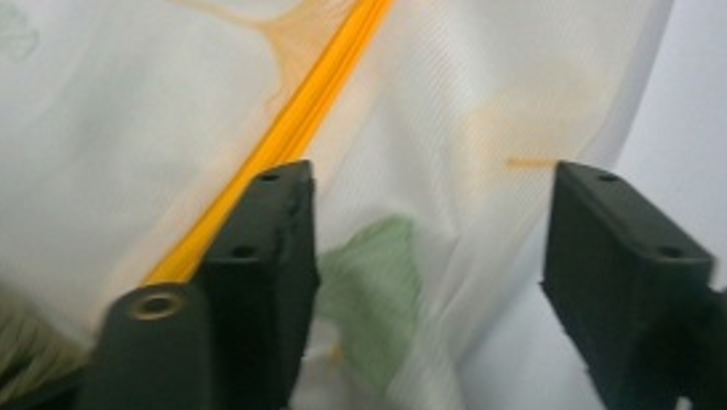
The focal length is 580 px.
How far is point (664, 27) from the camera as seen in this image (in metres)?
0.18

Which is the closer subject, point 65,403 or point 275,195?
point 65,403

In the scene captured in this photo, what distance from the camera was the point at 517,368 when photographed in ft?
0.41

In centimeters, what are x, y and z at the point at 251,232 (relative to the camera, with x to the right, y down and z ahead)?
(-1.5, 0.4, 7.9)

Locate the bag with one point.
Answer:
(376, 302)

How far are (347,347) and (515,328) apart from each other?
1.50 inches

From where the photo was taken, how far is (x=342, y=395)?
115mm

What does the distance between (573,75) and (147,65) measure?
12.6 centimetres

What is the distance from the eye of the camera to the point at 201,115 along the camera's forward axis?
167 mm

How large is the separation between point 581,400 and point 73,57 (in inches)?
6.82

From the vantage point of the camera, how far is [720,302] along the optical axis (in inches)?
2.55

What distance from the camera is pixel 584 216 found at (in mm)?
83

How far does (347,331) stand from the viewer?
4.65 inches

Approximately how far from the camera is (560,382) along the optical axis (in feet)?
0.41

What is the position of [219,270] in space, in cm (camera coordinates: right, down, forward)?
(-1.8, 0.8, 7.2)

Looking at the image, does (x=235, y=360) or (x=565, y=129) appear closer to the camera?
(x=235, y=360)

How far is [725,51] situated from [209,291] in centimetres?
17.5

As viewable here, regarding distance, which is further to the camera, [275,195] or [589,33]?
[589,33]
